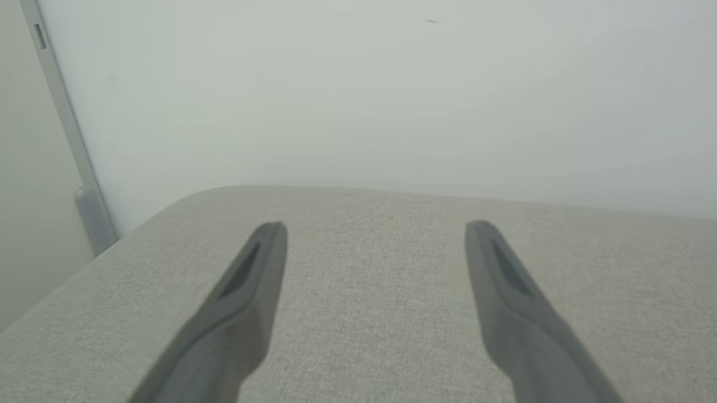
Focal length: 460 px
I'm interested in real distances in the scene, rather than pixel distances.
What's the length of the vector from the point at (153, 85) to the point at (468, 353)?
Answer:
0.681 meters
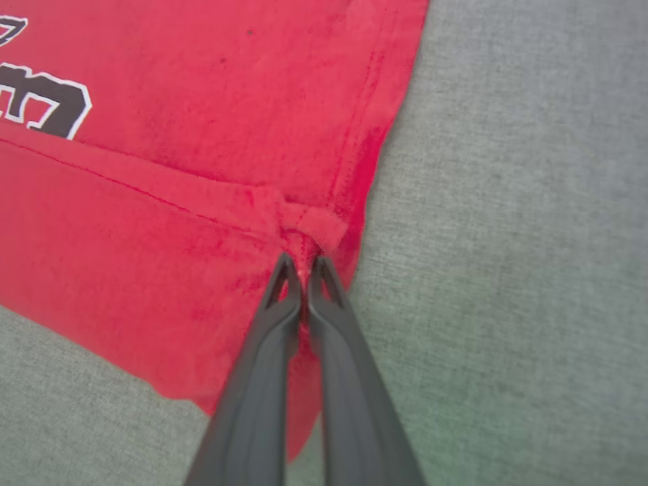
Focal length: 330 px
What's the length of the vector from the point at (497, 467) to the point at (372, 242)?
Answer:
0.079 meters
